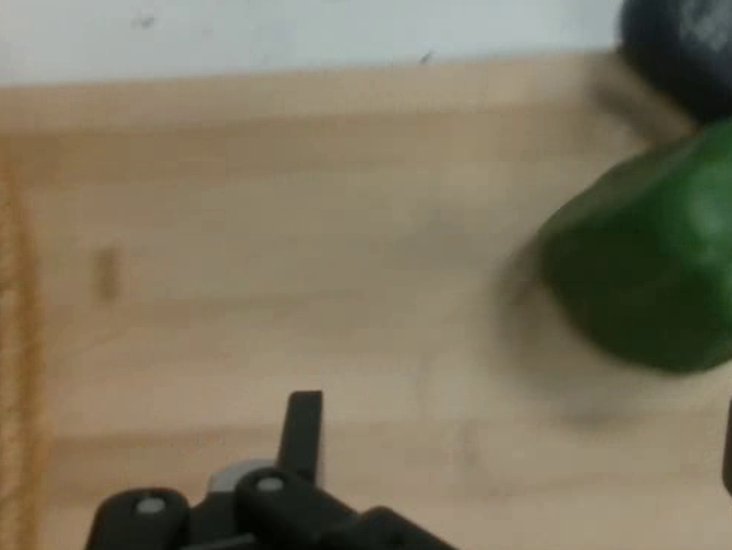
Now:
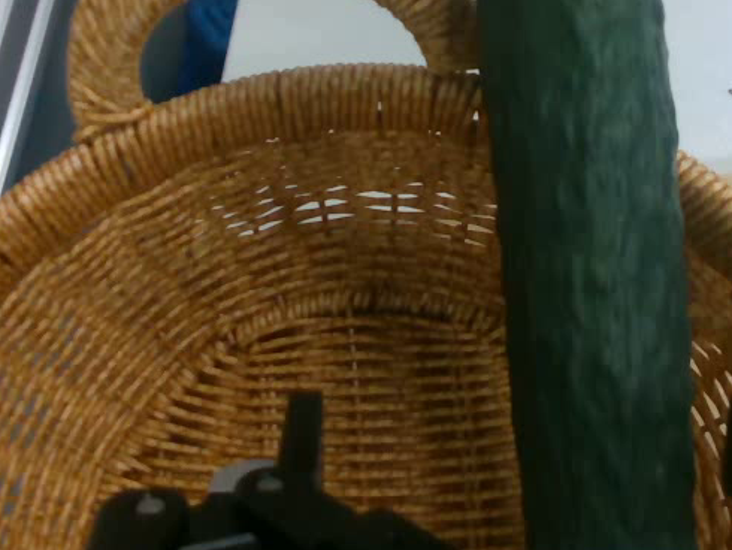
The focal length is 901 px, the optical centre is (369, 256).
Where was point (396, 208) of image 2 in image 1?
out of view
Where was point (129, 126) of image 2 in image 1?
out of view
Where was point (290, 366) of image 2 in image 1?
out of view
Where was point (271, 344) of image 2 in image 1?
out of view
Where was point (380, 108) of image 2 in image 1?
out of view
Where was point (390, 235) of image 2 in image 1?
out of view
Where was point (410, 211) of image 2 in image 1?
out of view
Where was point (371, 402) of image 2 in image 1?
out of view
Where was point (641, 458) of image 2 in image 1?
out of view
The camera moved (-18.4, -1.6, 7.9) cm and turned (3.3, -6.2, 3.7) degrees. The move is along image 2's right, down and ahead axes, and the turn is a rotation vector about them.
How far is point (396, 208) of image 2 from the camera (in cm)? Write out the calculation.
Match in image 1: out of view, so can't triangulate
Estimated depth: about 27.1 cm
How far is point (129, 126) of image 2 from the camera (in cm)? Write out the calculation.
Match in image 1: out of view, so can't triangulate
Estimated depth: about 23.7 cm
